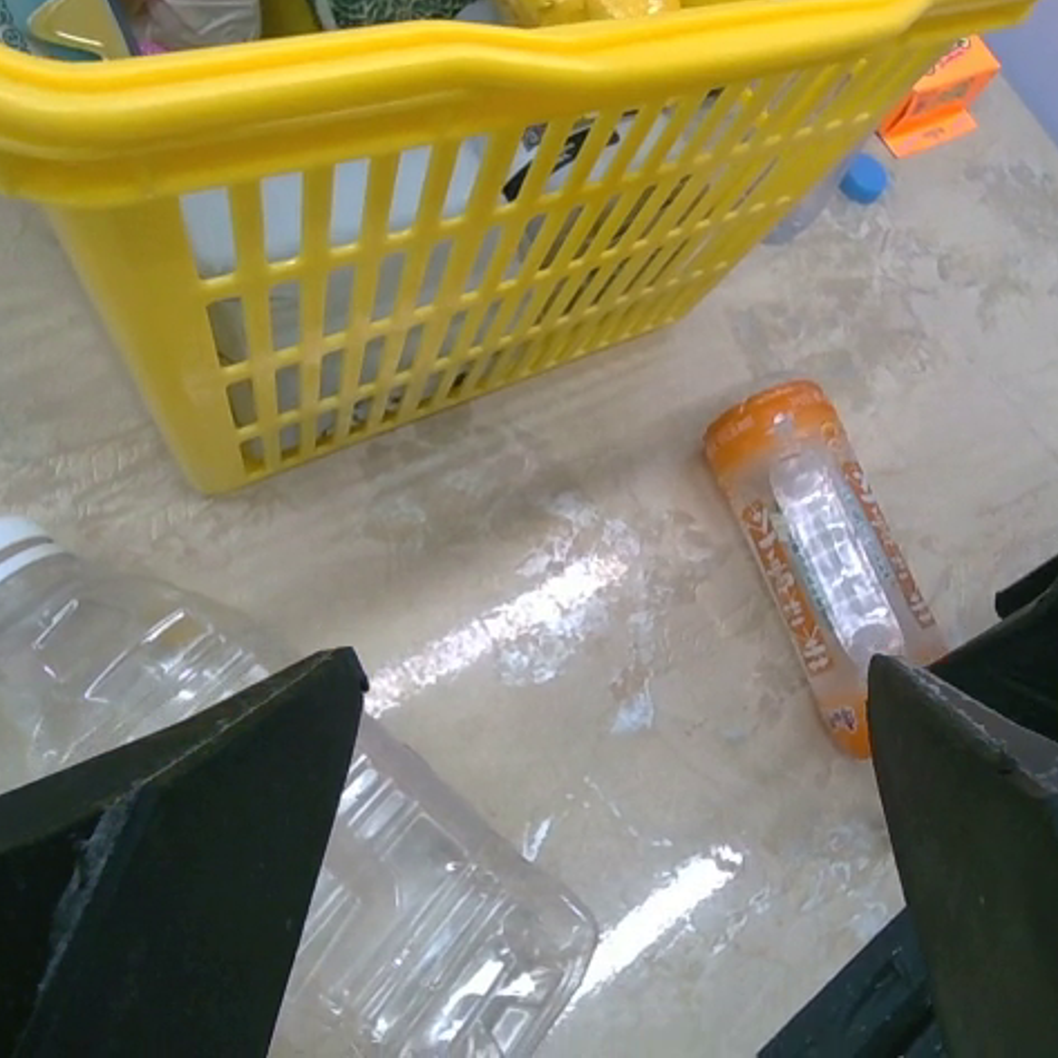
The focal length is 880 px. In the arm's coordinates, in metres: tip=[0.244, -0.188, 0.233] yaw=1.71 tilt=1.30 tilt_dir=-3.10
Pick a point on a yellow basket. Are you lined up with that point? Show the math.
Yellow basket: at (334, 235)
Spot straight below the gripper: (464, 796)
Error right in the picture ≈ -0.061 m
Error up in the picture ≈ 0.117 m
Picture right, in the arm's axes = (cos(yaw), sin(yaw)) = (cos(1.71), sin(1.71)) = (-0.139, 0.990)
Picture up, in the arm's axes = (-sin(yaw), cos(yaw)) = (-0.990, -0.139)
Move = error right × picture right + error up × picture up = -0.061 × (-0.139, 0.990) + 0.117 × (-0.990, -0.139) = (-0.107, -0.077) m
Goal = tip + move = (0.244, -0.188) + (-0.107, -0.077) = (0.137, -0.265) m
Length of the move = √((-0.107)² + (-0.077)²) = 0.132 m
Lined up (within 0.02 m)? 0.132 ≥ 0.02, so no
